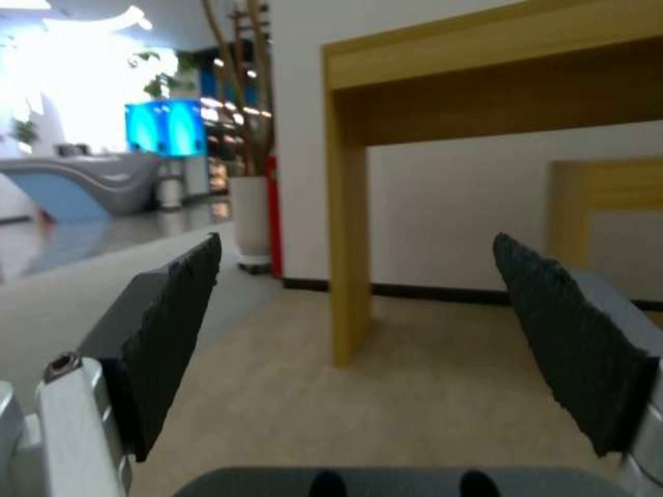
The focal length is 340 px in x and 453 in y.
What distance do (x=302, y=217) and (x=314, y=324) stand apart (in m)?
0.520

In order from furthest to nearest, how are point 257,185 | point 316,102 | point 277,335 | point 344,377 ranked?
point 257,185 > point 316,102 > point 277,335 > point 344,377

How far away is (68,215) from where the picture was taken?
18.114ft

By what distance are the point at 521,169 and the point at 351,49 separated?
87.2 cm

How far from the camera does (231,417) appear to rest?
0.907 metres

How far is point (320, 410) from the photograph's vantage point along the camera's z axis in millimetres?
910

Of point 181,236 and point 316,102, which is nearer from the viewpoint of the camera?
point 316,102

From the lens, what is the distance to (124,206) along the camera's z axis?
20.358 ft

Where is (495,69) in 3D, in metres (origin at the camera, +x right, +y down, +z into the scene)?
(0.428, -0.352, 0.869)

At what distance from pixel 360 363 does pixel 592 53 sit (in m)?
0.891

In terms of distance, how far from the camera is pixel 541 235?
1.367 m

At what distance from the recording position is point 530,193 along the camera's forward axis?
1377mm

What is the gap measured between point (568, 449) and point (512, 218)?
0.838 metres

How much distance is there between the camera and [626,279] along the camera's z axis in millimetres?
1257

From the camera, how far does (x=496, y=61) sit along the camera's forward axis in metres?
0.827

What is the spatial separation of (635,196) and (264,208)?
5.634 feet

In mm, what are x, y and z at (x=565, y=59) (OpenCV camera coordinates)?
(585, -355, 831)

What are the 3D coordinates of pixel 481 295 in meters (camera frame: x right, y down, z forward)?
(0.659, 0.158, 1.466)

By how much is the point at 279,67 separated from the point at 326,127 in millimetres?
882

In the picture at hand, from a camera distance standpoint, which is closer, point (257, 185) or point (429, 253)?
point (429, 253)

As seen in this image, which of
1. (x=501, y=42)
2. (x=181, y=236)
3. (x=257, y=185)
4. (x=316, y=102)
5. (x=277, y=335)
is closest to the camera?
(x=501, y=42)

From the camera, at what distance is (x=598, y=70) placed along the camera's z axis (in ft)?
2.962

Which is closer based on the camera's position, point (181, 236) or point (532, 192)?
point (532, 192)
